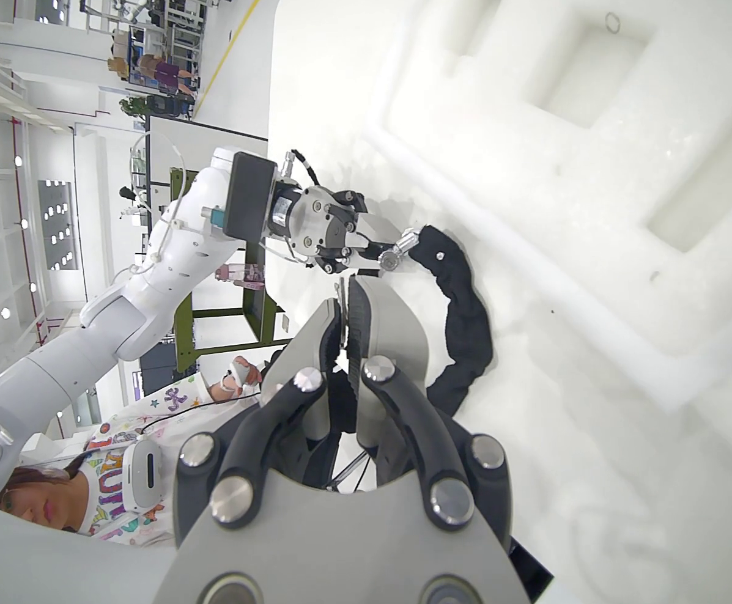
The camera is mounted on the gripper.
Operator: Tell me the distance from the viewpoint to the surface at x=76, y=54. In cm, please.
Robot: 399.6 centimeters
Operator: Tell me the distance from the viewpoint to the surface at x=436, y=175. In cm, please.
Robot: 21.4 centimeters
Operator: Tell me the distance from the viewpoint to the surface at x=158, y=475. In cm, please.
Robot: 60.8 centimeters
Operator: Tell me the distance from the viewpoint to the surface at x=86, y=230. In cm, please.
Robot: 501.4 centimeters
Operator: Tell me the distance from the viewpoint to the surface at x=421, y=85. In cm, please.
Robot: 22.3 centimeters
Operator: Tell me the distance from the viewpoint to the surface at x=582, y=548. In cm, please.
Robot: 19.1 centimeters
